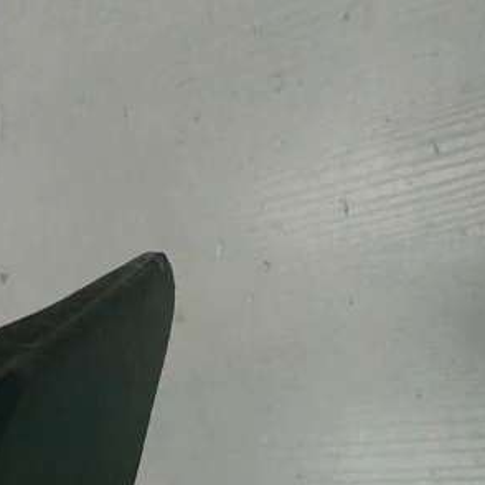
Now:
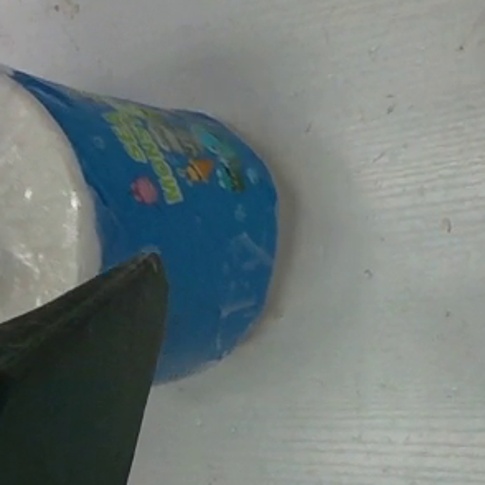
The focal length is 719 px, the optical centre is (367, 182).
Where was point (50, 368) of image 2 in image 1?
on the gripper
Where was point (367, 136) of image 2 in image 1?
[257, 119]
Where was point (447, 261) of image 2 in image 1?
[347, 245]
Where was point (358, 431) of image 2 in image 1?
[269, 436]
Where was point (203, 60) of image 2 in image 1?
[90, 55]
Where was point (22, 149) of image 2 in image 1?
moved
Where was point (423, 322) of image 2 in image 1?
[326, 313]
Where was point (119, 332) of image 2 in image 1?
on the gripper
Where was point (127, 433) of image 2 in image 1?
on the gripper
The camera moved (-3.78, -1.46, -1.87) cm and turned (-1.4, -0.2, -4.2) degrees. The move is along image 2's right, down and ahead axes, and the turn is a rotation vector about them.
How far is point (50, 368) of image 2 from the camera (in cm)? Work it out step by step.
Same point in image 1: it moves with the camera, so can't triangulate
Depth ≈ 9.4 cm
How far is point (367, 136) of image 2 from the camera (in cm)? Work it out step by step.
Same point in image 1: (257, 119)
Lens distortion: small
Corrected for the turn = (257, 119) rotated by (1.4, 0.2, 4.2) degrees = (265, 93)
Shift in x = 265 − 367 = -102 px
Pixels from centre = 265 − 367 = -102 px
Depth = (focal length × move right − pixels from centre × move ahead) ÷ shift = (719 × (-3.78) − (-102) × (-1.87)) ÷ (-102) = (-2717.82 − 190.74) ÷ (-102) = -2908.56 ÷ (-102) = 28.5 cm
